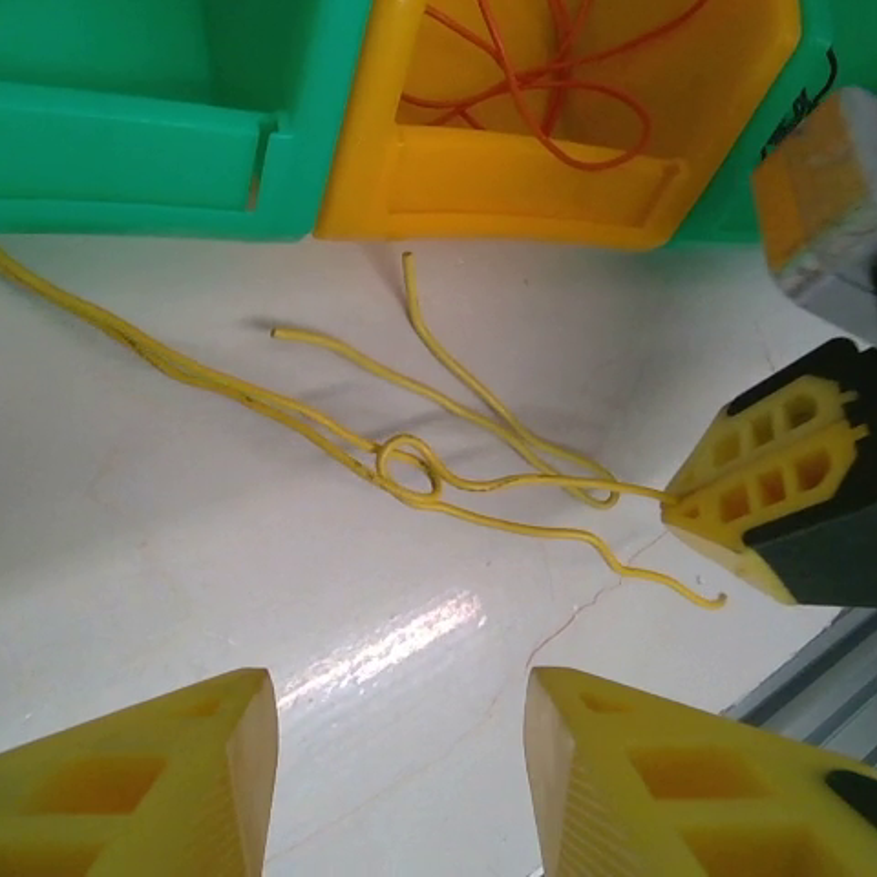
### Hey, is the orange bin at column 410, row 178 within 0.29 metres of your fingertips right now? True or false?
true

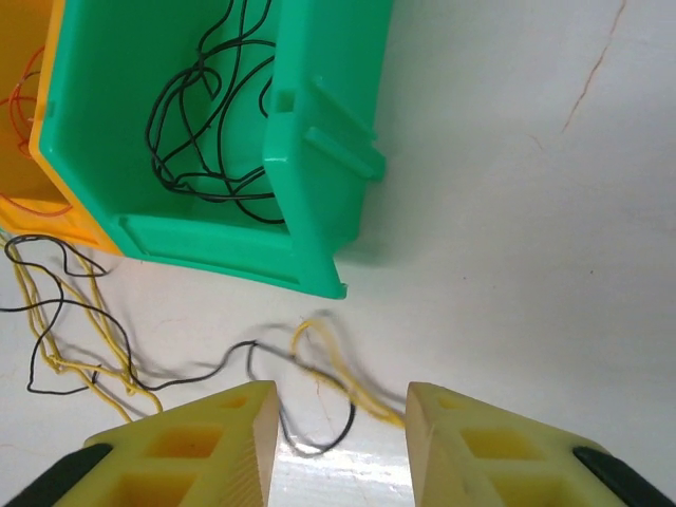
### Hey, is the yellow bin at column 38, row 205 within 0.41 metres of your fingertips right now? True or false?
true

